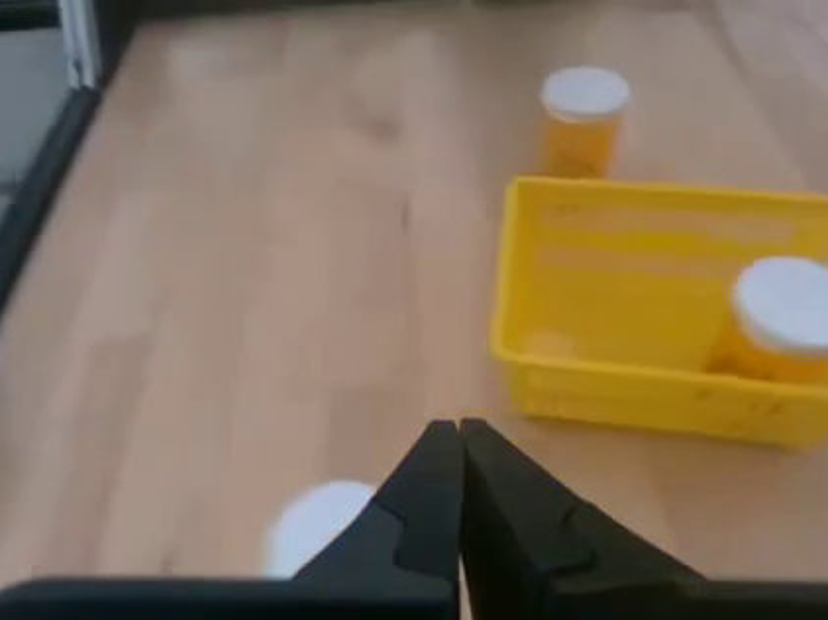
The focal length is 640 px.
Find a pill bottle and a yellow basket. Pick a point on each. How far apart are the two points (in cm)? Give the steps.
Pill bottle: pixel (585, 95), depth ~ 33.4 cm
Yellow basket: pixel (624, 254), depth ~ 32.2 cm
Difference in the image plane ~ 8.7 cm
Depth difference = 33.4 - 32.2 = 1.2 cm
Straight-line distance = sqrt(difference in the image plane**2 + depth difference**2) = sqrt(8.7**2 + 1.2**2) = 8.8 cm
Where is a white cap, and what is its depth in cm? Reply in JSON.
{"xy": [799, 305], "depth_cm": 23.7}
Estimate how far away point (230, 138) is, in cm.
44.7
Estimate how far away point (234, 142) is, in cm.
44.4
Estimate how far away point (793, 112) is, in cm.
42.1
